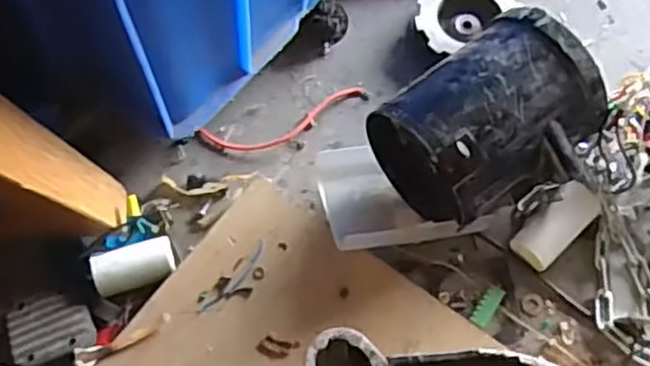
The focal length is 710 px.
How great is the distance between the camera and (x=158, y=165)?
22.34 inches

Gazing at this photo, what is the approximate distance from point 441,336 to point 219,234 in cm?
17.7

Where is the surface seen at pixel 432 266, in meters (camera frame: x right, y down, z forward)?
(0.082, 0.064, 0.542)

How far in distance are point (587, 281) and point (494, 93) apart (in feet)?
0.576

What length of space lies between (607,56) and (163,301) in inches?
17.07

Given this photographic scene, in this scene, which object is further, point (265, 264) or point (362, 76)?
point (362, 76)

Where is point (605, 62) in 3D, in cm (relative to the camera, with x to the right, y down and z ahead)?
(24.6, -10.6, 63.0)

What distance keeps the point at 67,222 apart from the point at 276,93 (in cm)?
21.1

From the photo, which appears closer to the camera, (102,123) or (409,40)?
(102,123)

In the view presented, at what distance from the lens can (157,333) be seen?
1.603 feet

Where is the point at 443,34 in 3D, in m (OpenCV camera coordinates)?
(0.100, -0.125, 0.600)

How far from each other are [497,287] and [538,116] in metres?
0.137

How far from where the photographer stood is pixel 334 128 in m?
0.593

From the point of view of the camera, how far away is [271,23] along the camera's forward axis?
552 mm

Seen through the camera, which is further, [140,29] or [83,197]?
[83,197]

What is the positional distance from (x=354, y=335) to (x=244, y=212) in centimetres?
32.1

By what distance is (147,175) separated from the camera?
563 millimetres

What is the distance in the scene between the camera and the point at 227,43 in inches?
20.48

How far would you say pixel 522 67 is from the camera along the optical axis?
470mm

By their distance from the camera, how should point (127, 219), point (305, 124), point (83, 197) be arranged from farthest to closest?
point (305, 124) > point (127, 219) > point (83, 197)

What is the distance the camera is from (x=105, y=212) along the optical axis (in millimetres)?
504

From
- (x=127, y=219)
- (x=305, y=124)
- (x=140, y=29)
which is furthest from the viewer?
(x=305, y=124)

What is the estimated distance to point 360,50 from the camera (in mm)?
627
